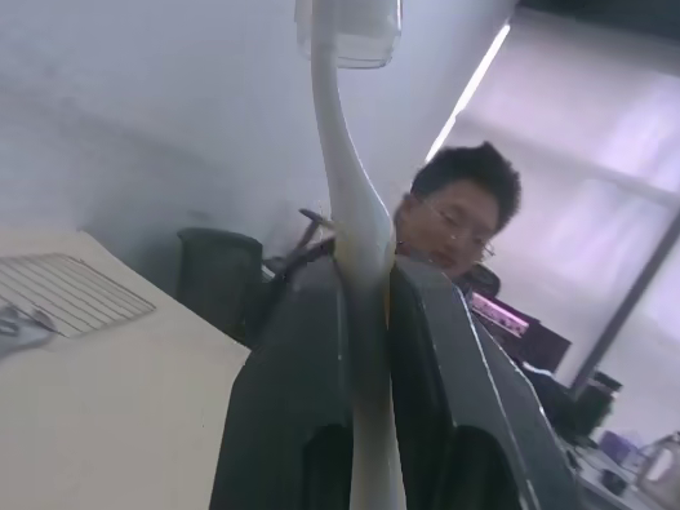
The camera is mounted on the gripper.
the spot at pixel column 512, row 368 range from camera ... 68 millimeters
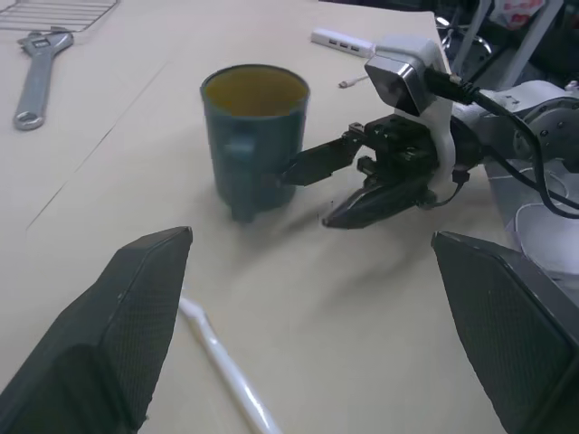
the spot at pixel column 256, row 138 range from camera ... 256 millimeters
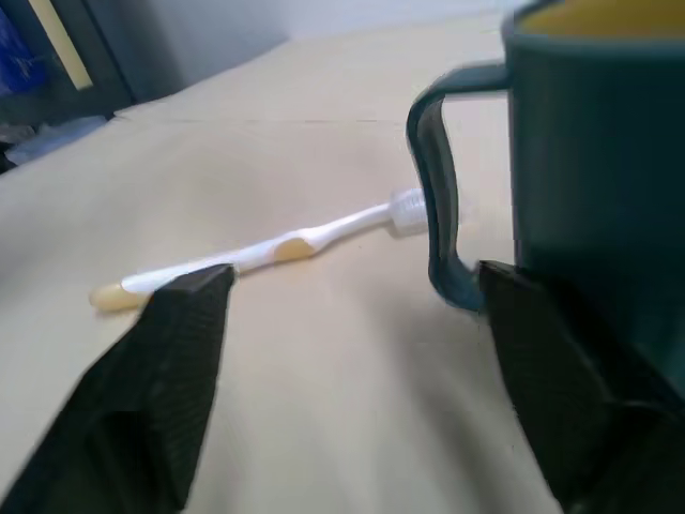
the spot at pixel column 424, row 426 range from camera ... 107 millimeters
